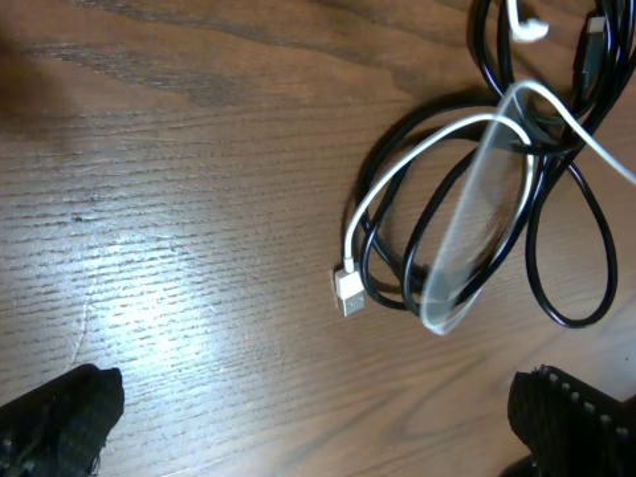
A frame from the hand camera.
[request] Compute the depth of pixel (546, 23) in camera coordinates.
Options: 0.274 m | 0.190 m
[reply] 0.190 m
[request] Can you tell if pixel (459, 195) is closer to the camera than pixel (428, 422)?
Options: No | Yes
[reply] Yes
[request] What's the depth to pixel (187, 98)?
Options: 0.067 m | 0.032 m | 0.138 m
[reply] 0.138 m
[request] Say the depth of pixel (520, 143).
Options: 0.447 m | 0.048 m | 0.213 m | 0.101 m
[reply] 0.213 m
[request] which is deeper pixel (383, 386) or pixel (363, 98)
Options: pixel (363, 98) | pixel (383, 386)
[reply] pixel (383, 386)
